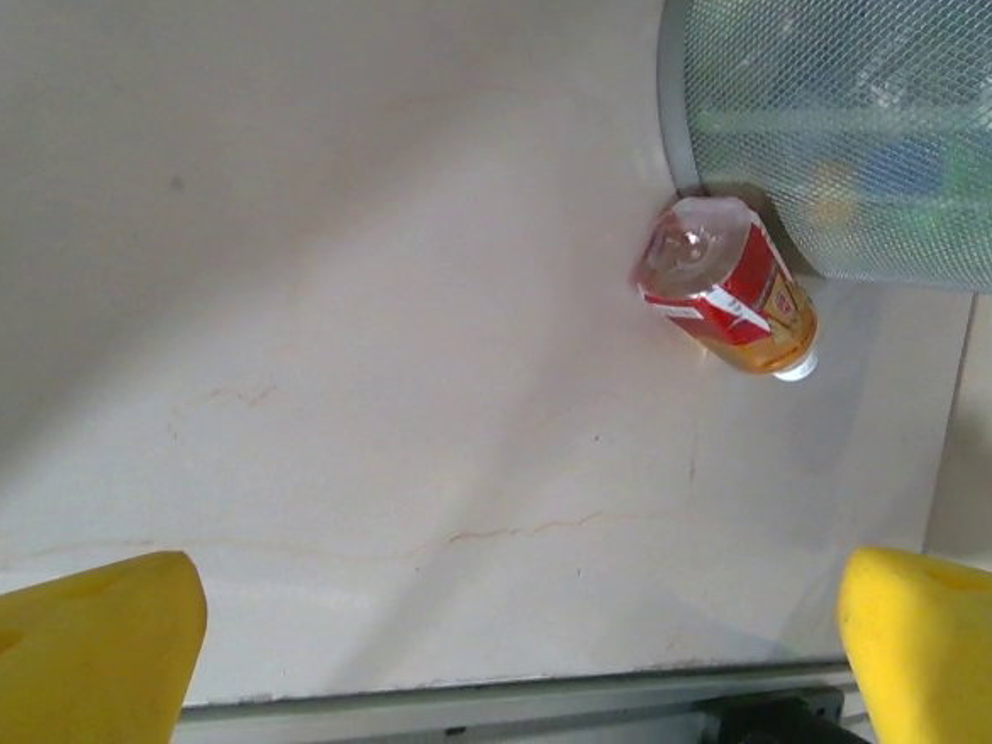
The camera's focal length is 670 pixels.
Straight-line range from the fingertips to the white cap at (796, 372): 33.4 cm.
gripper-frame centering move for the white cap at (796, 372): Right by 16.3 cm and down by 11.3 cm.
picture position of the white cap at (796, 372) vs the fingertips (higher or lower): Higher.
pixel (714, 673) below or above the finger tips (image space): Below.
